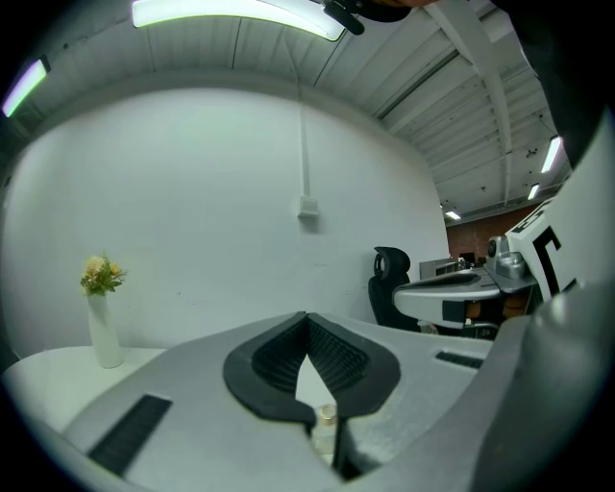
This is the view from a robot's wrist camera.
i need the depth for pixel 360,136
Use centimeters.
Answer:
The camera is 98.7 centimeters from pixel 360,136.
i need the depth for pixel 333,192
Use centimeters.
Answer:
The camera is 76.6 centimeters from pixel 333,192.
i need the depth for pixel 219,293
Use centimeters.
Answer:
The camera is 48.3 centimeters from pixel 219,293.
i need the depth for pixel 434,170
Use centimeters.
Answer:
The camera is 206.9 centimeters from pixel 434,170.
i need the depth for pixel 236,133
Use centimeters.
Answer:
The camera is 58.9 centimeters from pixel 236,133.
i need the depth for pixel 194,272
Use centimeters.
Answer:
The camera is 45.7 centimeters from pixel 194,272.
